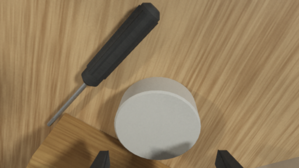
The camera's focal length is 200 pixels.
Please tell me the depth of the screwdriver at x=116, y=50 as seen from the camera. Reply in plain English.
=> It's roughly 12.0 centimeters from the lens.
Report the depth value at the cylinder at x=157, y=119. Reply in plain English.
=> I'd estimate 13.0 centimeters.
Can you measure the screwdriver at x=116, y=50 to the surface at x=63, y=164? Reply in plain English.
=> My estimate is 7.8 centimeters.
